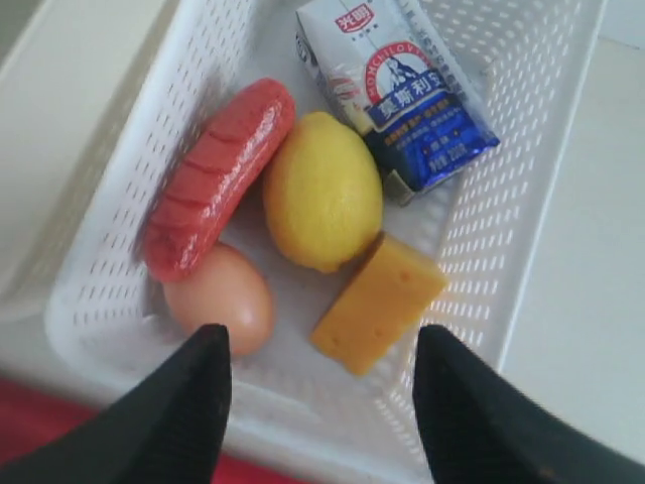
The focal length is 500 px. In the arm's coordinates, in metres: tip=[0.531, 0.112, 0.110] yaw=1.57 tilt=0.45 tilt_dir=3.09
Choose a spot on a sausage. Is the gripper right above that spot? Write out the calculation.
Sausage: at (245, 133)
Spot straight below the gripper: (310, 314)
Offset right in the image ≈ -0.030 m
Offset up in the image ≈ 0.076 m
Image right, in the arm's axes = (cos(yaw), sin(yaw)) = (cos(1.57), sin(1.57)) = (0.001, 1.000)
Image up, in the arm's axes = (-sin(yaw), cos(yaw)) = (-1.000, 0.001)
Move = offset right × image right + offset up × image up = -0.030 × (0.001, 1.000) + 0.076 × (-1.000, 0.001) = (-0.076, -0.030) m
Goal = tip + move = (0.531, 0.112) + (-0.076, -0.030) = (0.455, 0.082) m
Distance to move = √((-0.076)² + (-0.030)²) = 0.082 m
Lined up (within 0.02 m)? 0.082 ≥ 0.02, so no
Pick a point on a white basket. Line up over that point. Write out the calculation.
White basket: at (309, 420)
Spot straight below the gripper: (310, 314)
Offset right in the image ≈ -0.001 m
Offset up in the image ≈ -0.033 m
Image right, in the arm's axes = (cos(yaw), sin(yaw)) = (cos(1.57), sin(1.57)) = (0.001, 1.000)
Image up, in the arm's axes = (-sin(yaw), cos(yaw)) = (-1.000, 0.001)
Move = offset right × image right + offset up × image up = -0.001 × (0.001, 1.000) + (-0.033) × (-1.000, 0.001) = (0.033, -0.001) m
Goal = tip + move = (0.531, 0.112) + (0.033, -0.001) = (0.564, 0.111) m
Distance to move = √(0.033² + (-0.001)²) = 0.033 m
Already lined up (within 0.02 m)? 0.033 ≥ 0.02, so no
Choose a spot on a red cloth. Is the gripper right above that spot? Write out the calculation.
Red cloth: at (34, 418)
Spot straight below the gripper: (310, 314)
Offset right in the image ≈ -0.122 m
Offset up in the image ≈ -0.046 m
Image right, in the arm's axes = (cos(yaw), sin(yaw)) = (cos(1.57), sin(1.57)) = (0.001, 1.000)
Image up, in the arm's axes = (-sin(yaw), cos(yaw)) = (-1.000, 0.001)
Move = offset right × image right + offset up × image up = -0.122 × (0.001, 1.000) + (-0.046) × (-1.000, 0.001) = (0.046, -0.122) m
Goal = tip + move = (0.531, 0.112) + (0.046, -0.122) = (0.577, -0.010) m
Distance to move = √(0.046² + (-0.122)²) = 0.130 m
Lined up (within 0.02 m)? 0.130 ≥ 0.02, so no
